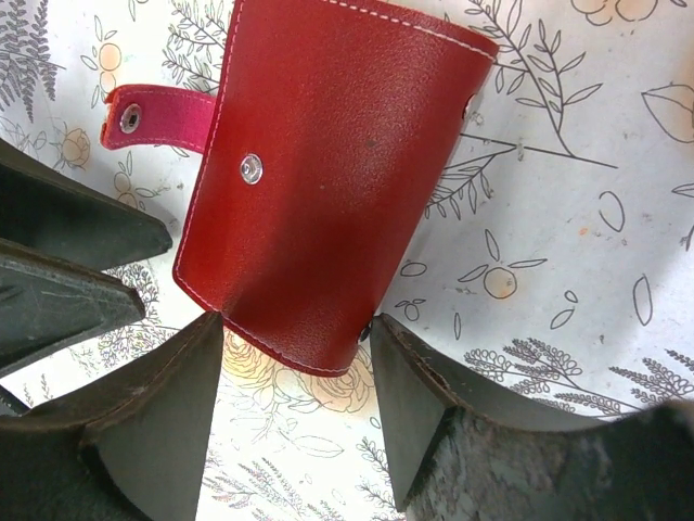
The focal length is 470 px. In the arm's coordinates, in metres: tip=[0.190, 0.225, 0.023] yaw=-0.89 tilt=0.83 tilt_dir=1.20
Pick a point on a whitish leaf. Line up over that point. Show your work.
Whitish leaf: at (668, 100)
Spot straight below the gripper: (295, 323)
Gap right in the image ≈ 0.091 m
Gap up in the image ≈ 0.064 m
Image right, in the arm's axes = (cos(yaw), sin(yaw)) = (cos(-0.89), sin(-0.89)) = (0.629, -0.777)
Image up, in the arm's axes = (-sin(yaw), cos(yaw)) = (0.777, 0.629)
Move = gap right * image right + gap up * image up = 0.091 * (0.629, -0.777) + 0.064 * (0.777, 0.629) = (0.107, -0.030) m
New position = tip + move = (0.190, 0.225) + (0.107, -0.030) = (0.297, 0.195) m
Length of the move = sqrt(0.107^2 + (-0.030)^2) = 0.111 m
Already lined up (within 0.02 m)? 0.111 >= 0.02, so no
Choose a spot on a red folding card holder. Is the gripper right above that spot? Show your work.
Red folding card holder: at (352, 75)
Spot straight below the gripper: (295, 323)
Gap right in the image ≈ 0.022 m
Gap up in the image ≈ 0.071 m
Image right, in the arm's axes = (cos(yaw), sin(yaw)) = (cos(-0.89), sin(-0.89)) = (0.629, -0.777)
Image up, in the arm's axes = (-sin(yaw), cos(yaw)) = (0.777, 0.629)
Move = gap right * image right + gap up * image up = 0.022 * (0.629, -0.777) + 0.071 * (0.777, 0.629) = (0.069, 0.028) m
New position = tip + move = (0.190, 0.225) + (0.069, 0.028) = (0.259, 0.253) m
Length of the move = sqrt(0.069^2 + 0.028^2) = 0.074 m
Lined up (within 0.02 m)? 0.074 >= 0.02, so no
